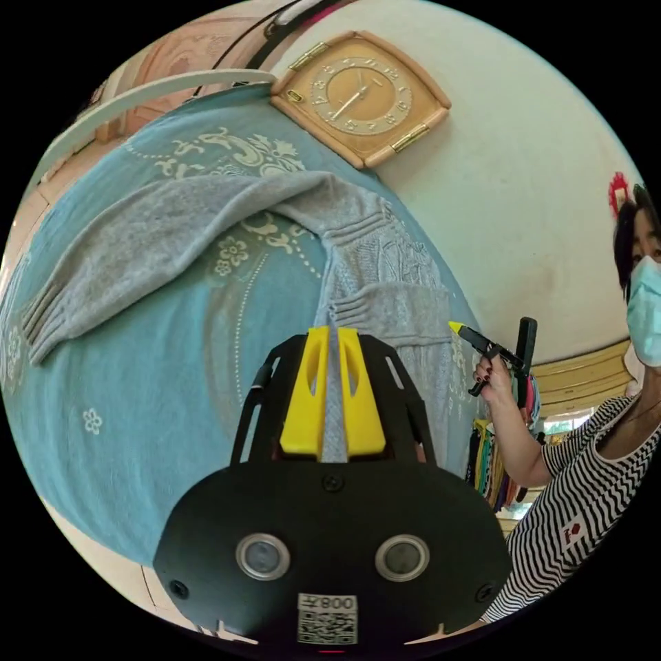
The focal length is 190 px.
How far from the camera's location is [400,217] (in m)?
0.493

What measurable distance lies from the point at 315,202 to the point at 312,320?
0.650 ft

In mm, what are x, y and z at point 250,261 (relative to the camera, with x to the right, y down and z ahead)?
(-94, -82, 194)

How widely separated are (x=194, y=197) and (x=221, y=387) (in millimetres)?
200

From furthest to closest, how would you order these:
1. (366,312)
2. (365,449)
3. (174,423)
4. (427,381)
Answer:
1. (427,381)
2. (366,312)
3. (174,423)
4. (365,449)

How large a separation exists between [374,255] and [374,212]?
11.7 centimetres

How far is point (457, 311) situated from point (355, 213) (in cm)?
59.3

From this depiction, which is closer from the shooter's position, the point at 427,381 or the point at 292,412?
the point at 292,412

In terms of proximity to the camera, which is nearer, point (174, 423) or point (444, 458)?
point (174, 423)

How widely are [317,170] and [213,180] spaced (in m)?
0.239

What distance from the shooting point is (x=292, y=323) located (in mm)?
213

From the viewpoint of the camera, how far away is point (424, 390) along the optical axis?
14.22 inches

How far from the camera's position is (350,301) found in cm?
24.8

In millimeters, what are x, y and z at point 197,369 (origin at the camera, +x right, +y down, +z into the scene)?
(-120, 30, 142)

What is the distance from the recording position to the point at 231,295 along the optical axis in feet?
0.573

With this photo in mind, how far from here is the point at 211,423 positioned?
13.9 centimetres

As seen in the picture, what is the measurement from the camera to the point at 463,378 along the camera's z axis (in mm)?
614

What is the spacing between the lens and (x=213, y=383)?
14.9cm

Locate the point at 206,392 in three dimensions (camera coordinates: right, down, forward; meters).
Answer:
(-0.112, 0.051, 0.143)

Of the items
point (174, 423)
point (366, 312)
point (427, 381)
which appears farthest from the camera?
point (427, 381)

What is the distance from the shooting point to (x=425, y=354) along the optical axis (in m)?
0.390

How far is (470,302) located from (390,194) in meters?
0.728

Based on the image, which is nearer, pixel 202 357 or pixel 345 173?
pixel 202 357
